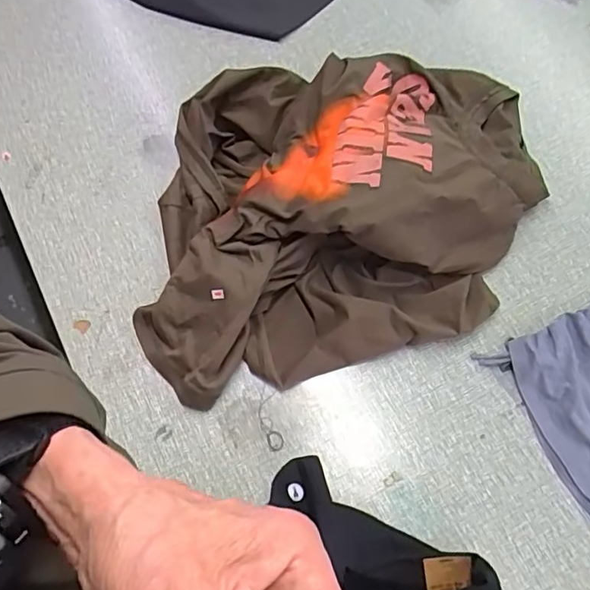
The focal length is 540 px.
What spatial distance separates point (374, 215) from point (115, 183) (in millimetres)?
342

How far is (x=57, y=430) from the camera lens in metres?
0.259

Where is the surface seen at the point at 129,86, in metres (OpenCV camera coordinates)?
(-0.229, -0.288, 0.754)

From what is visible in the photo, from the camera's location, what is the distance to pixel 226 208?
645 millimetres

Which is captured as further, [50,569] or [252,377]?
[252,377]

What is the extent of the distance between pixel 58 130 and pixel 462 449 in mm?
646

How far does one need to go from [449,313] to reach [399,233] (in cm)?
10.7

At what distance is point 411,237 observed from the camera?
0.573 metres

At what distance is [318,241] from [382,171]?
108 millimetres

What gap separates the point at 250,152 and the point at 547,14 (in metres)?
0.497

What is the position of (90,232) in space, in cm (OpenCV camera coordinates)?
(-25.0, -7.6, 66.9)

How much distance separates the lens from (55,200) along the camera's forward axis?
27.13 inches

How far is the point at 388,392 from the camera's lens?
1.913 feet

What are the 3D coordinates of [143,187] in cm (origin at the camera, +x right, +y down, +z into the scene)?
(-19.0, -13.4, 68.5)

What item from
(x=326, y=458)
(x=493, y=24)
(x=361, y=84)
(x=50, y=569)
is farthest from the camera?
(x=493, y=24)

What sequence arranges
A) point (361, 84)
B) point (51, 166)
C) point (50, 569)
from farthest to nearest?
point (51, 166) > point (361, 84) > point (50, 569)

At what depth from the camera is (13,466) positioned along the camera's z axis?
24.7cm

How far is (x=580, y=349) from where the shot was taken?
577mm

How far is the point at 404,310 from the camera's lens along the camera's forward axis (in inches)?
23.86

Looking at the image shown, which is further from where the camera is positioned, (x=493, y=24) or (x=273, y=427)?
(x=493, y=24)

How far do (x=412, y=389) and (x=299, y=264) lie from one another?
0.610ft

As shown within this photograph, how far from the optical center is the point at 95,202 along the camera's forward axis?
0.684 meters
